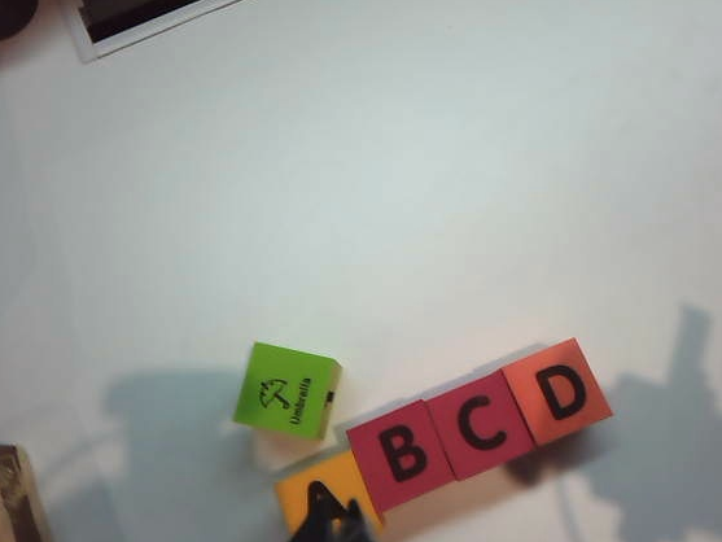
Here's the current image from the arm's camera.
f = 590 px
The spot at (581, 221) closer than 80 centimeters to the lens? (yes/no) Yes
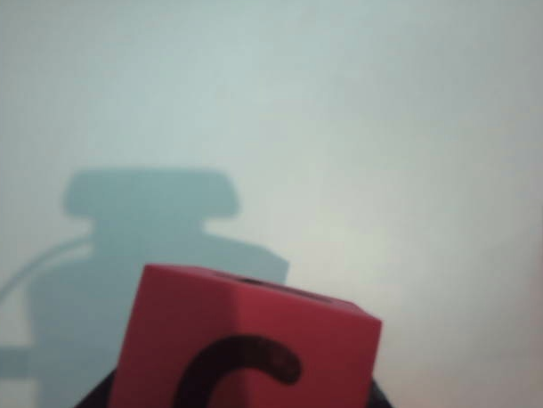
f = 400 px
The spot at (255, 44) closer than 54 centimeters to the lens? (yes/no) Yes
